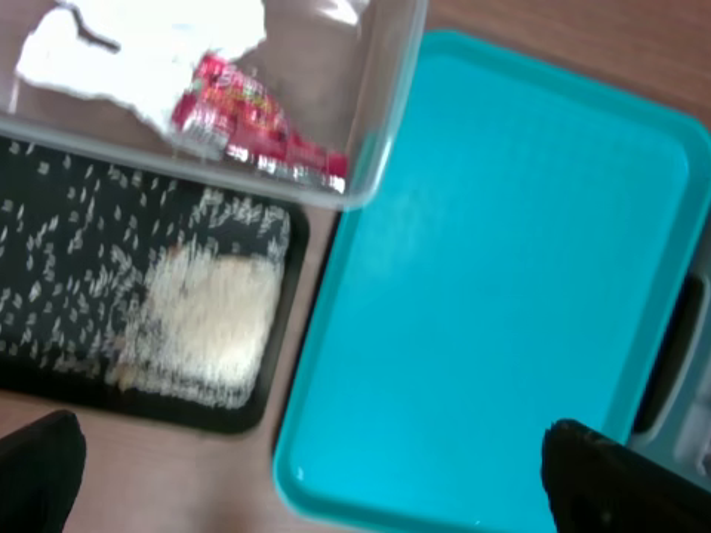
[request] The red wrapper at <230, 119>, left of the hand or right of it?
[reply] left
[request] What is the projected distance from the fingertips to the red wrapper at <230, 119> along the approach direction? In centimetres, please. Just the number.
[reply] 29.1
